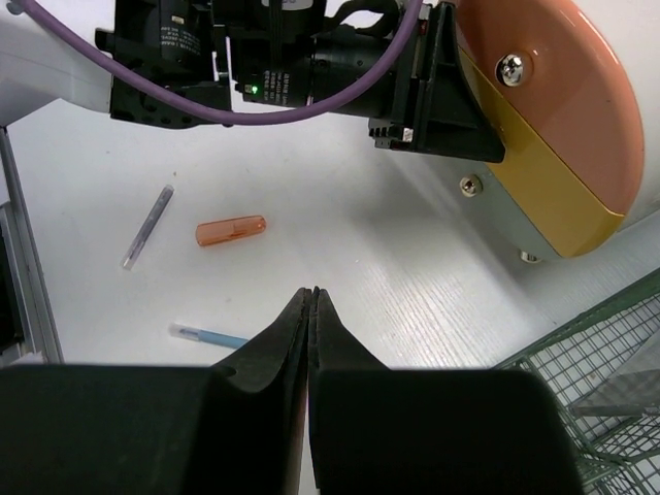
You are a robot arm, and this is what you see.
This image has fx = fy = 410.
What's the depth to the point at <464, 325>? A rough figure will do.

About 411 millimeters

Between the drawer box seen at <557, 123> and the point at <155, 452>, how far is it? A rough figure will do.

About 293 millimeters

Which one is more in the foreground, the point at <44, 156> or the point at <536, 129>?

The point at <536, 129>

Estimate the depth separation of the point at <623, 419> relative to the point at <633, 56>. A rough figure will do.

About 141 millimeters

